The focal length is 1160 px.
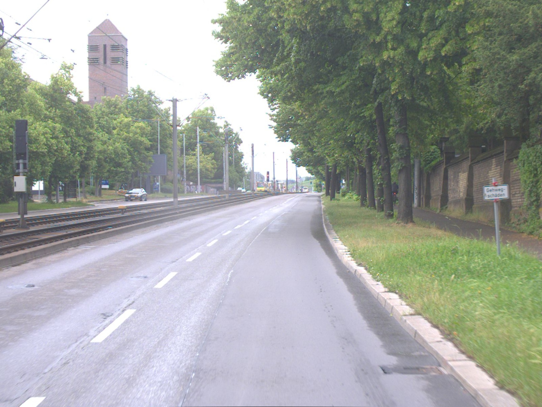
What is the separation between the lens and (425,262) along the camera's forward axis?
17.4 meters

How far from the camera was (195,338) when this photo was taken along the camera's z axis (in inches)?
465

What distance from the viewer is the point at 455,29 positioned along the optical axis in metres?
31.4

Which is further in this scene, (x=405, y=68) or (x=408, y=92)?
(x=408, y=92)

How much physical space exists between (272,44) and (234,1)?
6523 mm

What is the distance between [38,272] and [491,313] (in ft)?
36.3

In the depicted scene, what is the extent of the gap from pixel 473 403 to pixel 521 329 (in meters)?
2.00

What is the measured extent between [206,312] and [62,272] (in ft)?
20.8

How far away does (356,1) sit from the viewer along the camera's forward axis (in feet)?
108

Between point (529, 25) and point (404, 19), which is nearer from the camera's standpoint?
point (529, 25)

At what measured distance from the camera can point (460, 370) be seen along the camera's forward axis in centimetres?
940

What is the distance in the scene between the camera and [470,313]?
37.6 feet

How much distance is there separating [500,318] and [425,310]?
2.37m

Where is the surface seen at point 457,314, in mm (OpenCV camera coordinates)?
(1855, 1103, 11590)

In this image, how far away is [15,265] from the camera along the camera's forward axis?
68.6 feet

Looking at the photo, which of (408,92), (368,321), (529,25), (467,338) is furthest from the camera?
(408,92)

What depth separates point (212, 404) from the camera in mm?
8206

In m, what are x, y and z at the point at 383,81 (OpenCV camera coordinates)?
(3.75, -4.02, 38.61)

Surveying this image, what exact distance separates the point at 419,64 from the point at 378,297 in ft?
55.6

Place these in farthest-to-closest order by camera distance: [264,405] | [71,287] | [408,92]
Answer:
[408,92], [71,287], [264,405]

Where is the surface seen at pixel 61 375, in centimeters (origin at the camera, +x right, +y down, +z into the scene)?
(-171, 139, 944)

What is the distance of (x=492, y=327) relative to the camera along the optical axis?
34.5 feet

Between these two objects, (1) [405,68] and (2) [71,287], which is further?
(1) [405,68]
